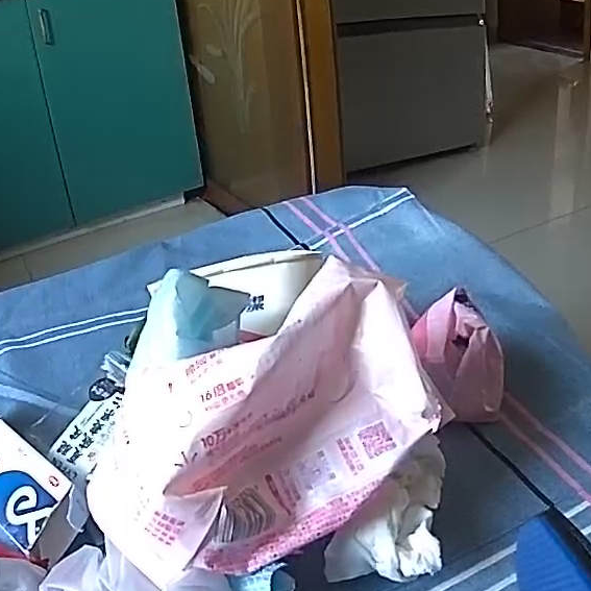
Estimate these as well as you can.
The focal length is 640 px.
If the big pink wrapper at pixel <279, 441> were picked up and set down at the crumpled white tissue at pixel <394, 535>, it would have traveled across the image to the right.
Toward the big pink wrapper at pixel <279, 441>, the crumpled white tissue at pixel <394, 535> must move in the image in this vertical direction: up.
